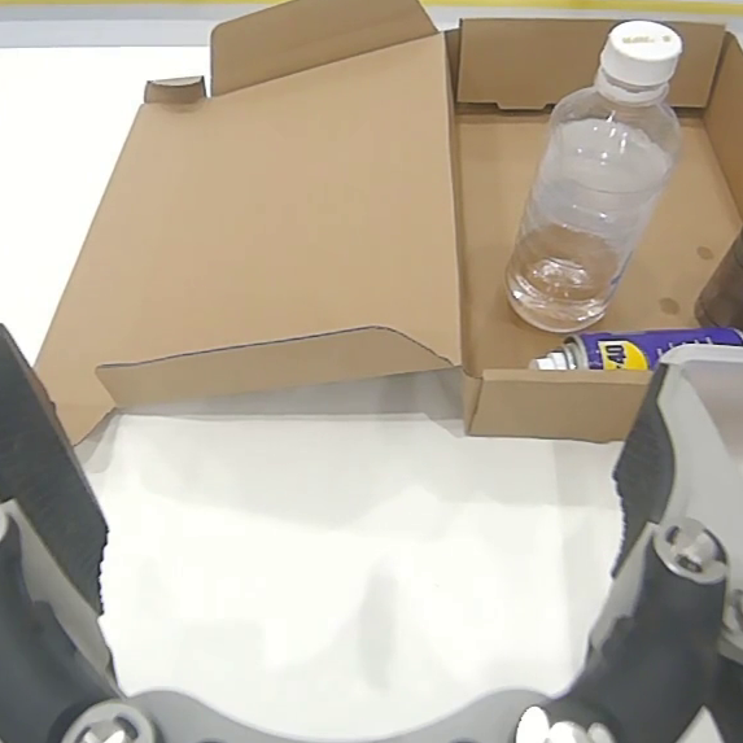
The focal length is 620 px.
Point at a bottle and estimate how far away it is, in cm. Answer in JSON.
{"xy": [611, 152], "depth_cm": 28.3}
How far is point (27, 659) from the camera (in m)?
0.07
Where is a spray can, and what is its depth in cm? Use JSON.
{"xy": [593, 348], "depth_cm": 33.4}
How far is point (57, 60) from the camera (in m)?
0.61
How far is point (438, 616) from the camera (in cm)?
30.5
